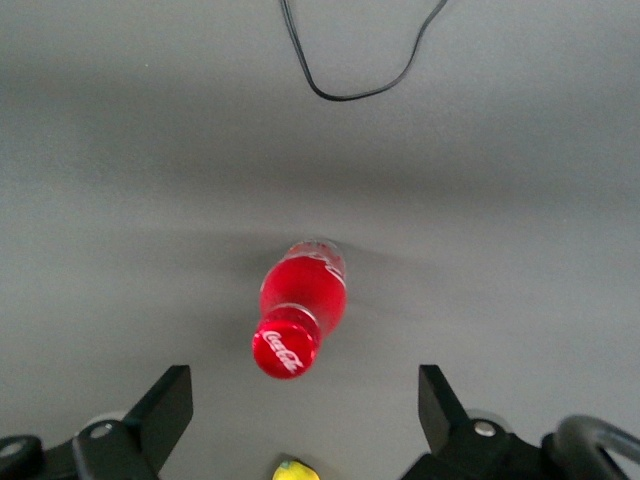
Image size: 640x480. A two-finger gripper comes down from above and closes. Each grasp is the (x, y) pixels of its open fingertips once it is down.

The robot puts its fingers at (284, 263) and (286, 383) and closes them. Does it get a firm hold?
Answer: Yes

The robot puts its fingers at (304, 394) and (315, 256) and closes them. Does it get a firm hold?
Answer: Yes

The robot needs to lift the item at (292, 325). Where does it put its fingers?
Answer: [[242, 307], [341, 342]]

